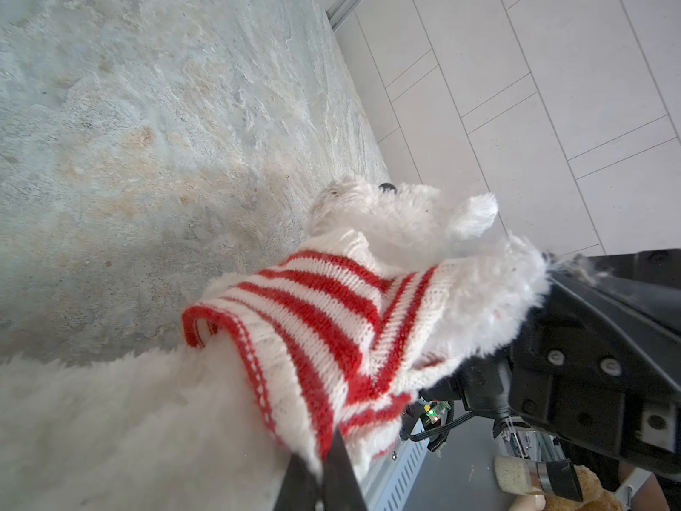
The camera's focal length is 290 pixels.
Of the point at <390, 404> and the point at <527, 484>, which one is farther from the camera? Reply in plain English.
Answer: The point at <527, 484> is further.
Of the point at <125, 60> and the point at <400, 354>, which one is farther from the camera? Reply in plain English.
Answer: The point at <125, 60> is further.
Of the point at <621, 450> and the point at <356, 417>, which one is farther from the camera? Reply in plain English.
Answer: The point at <621, 450> is further.
